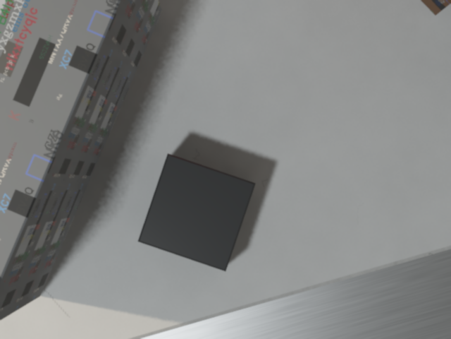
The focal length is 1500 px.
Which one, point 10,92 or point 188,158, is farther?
point 188,158

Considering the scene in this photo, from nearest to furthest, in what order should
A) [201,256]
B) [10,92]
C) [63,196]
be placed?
[10,92] → [63,196] → [201,256]

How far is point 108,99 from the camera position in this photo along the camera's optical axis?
0.691 m

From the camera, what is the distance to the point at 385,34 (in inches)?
30.27

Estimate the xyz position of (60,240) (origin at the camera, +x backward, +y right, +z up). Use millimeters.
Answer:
(-750, -82, -35)

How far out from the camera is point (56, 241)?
2.386 feet

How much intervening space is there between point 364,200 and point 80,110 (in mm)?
217

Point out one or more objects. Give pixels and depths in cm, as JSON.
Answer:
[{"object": "cube", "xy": [196, 212], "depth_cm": 72.3}]

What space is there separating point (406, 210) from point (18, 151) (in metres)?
0.261

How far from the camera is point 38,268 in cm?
69.7

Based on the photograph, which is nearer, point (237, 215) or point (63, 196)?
point (63, 196)

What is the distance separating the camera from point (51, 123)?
1.883 feet

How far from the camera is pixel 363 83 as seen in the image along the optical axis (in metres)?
0.768

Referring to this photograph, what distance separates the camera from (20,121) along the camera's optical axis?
574 mm

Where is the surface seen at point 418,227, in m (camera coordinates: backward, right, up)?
(-0.768, 0.099, -0.030)

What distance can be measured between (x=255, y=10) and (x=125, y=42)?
12.8 cm

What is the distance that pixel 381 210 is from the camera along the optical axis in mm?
768

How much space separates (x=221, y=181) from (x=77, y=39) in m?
0.168
